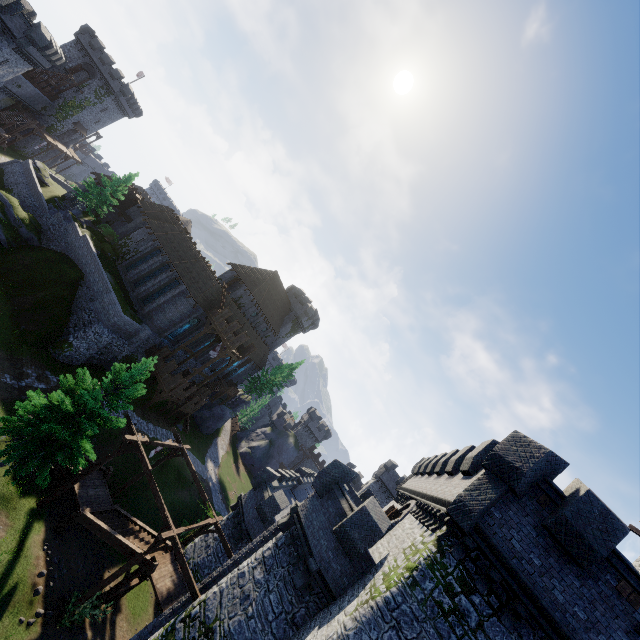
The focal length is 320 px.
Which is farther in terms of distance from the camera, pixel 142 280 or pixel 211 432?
pixel 211 432

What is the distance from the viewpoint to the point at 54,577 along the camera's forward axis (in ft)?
58.1

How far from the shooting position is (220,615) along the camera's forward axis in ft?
48.0

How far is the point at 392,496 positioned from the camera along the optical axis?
179 ft

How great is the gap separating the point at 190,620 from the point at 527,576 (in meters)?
15.0

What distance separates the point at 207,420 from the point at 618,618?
172ft

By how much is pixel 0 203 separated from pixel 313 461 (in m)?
67.2

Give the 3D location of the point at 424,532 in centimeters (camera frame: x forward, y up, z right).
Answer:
(1278, -849, 417)

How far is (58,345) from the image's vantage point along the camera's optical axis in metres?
29.0

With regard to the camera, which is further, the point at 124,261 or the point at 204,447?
the point at 204,447

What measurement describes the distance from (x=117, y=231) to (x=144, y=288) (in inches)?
632

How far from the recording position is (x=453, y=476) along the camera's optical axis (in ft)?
52.6

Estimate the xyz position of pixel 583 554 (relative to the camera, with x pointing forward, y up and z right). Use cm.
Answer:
(941, -689, 775)

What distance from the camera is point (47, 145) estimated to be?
58.8m

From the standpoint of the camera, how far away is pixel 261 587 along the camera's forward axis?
1473 centimetres

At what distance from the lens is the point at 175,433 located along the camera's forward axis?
85.5 feet

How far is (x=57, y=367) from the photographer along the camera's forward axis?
27875mm

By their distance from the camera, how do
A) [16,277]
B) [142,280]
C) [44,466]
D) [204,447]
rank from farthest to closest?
[204,447] → [142,280] → [16,277] → [44,466]

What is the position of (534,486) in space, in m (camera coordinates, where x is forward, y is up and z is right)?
(10.59, -5.51, 7.10)

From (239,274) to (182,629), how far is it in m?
39.8

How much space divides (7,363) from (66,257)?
1541cm

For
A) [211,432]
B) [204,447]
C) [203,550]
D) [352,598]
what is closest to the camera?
[352,598]

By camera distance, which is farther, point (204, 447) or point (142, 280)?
point (204, 447)
